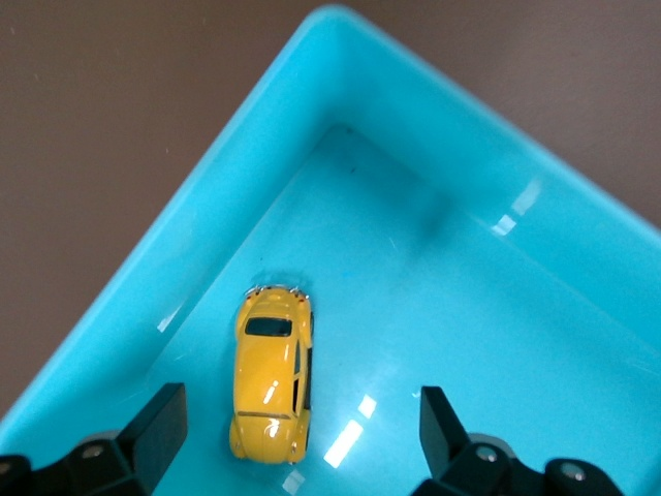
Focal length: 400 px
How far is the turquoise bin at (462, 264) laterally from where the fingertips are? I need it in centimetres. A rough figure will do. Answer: Probably 9 centimetres right.
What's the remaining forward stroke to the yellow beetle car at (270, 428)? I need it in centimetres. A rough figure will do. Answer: Approx. 5 centimetres.
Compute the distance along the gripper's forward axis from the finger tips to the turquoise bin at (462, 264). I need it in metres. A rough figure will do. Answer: 0.09 metres more.
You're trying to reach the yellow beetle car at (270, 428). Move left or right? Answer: Hmm, left.
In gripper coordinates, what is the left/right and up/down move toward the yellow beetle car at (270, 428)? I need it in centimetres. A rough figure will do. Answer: Move the gripper 2 centimetres left and 5 centimetres down.
